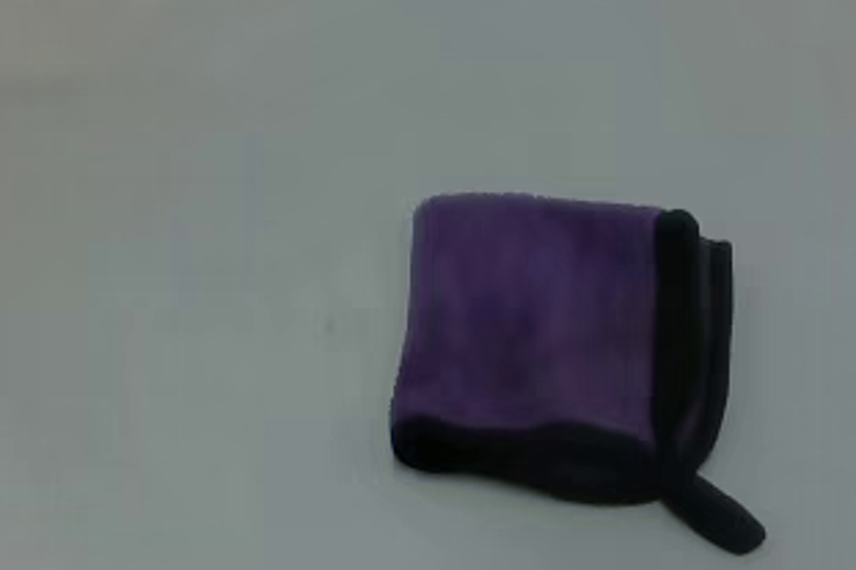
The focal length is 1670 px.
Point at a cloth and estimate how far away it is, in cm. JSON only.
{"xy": [554, 348], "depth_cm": 56.6}
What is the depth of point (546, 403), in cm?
55.5
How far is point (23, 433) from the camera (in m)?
0.57
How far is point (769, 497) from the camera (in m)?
0.56
